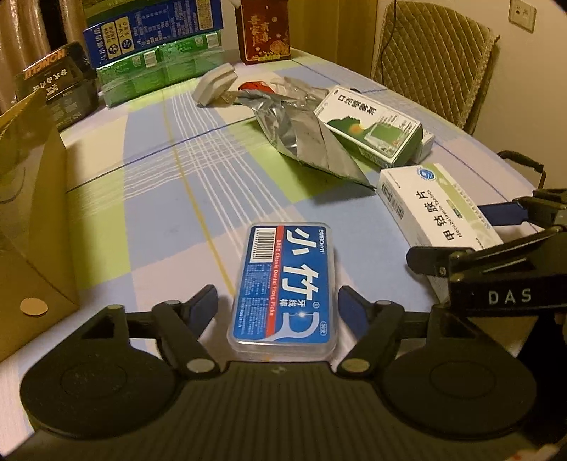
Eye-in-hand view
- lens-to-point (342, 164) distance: 8.1 inches.
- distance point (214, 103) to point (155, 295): 12.6 inches.
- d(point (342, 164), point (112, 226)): 8.6 inches.
